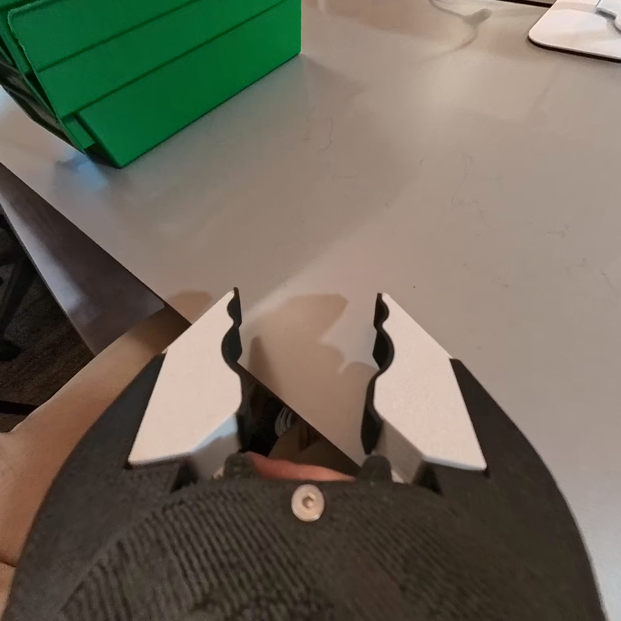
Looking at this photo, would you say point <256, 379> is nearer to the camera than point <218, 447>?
No

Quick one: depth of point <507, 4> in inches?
14.6 inches

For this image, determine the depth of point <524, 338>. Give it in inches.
6.1 inches

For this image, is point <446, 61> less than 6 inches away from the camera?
No

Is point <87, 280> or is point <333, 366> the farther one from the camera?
Point <87, 280>

